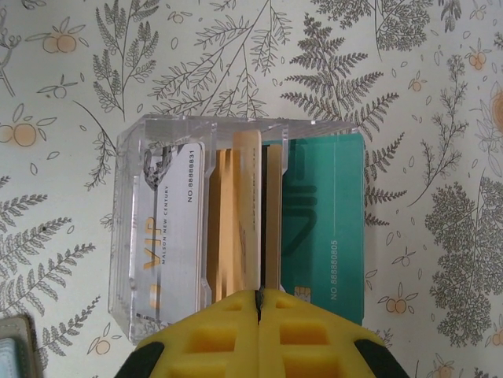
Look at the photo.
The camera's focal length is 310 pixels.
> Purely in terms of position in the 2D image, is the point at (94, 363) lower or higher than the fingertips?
lower
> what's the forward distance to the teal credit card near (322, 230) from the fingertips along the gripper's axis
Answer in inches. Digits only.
2.1
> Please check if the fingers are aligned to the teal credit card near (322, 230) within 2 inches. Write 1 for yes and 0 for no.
1
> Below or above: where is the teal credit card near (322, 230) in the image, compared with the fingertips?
above
